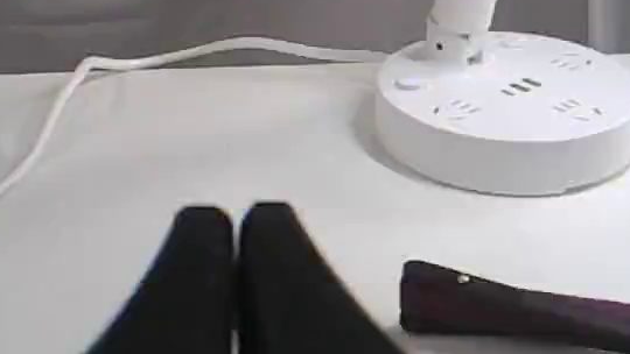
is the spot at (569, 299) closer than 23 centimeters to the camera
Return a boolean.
False

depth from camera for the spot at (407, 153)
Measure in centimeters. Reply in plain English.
The camera is separated from the spot at (407, 153) by 57.6 centimeters.

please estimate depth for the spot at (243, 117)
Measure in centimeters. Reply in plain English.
The spot at (243, 117) appears at a camera distance of 63.8 centimeters.

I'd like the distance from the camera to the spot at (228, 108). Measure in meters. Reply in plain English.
The distance from the camera to the spot at (228, 108) is 0.647 meters.

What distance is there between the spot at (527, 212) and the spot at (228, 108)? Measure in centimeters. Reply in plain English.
The distance of the spot at (527, 212) from the spot at (228, 108) is about 19.8 centimeters.

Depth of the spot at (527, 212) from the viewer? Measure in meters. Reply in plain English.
In this image, the depth of the spot at (527, 212) is roughly 0.543 meters.

